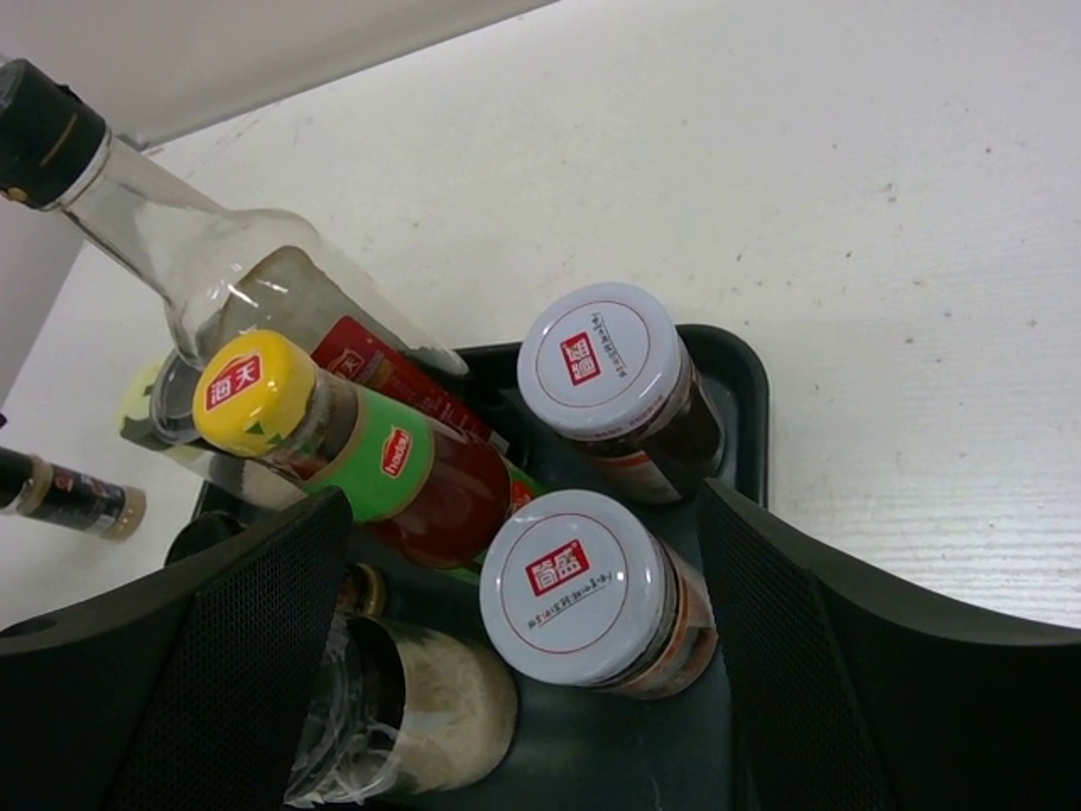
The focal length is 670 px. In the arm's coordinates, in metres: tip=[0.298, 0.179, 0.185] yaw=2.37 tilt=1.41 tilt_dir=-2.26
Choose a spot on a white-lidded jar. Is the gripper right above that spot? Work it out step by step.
White-lidded jar: at (583, 593)
Spot straight below the gripper: (628, 575)
Gap right in the image ≈ -0.016 m
Gap up in the image ≈ -0.004 m
Image right, in the arm's axes = (cos(yaw), sin(yaw)) = (cos(2.37), sin(2.37)) = (-0.717, 0.697)
Image up, in the arm's axes = (-sin(yaw), cos(yaw)) = (-0.697, -0.717)
Move = gap right × image right + gap up × image up = -0.016 × (-0.717, 0.697) + (-0.004) × (-0.697, -0.717) = (0.014, -0.008) m
Target = tip + move = (0.298, 0.179) + (0.014, -0.008) = (0.312, 0.171) m
Distance to move = √(0.014² + (-0.008)²) = 0.016 m
Lined up (within 0.02 m)? 0.016 < 0.02, so yes
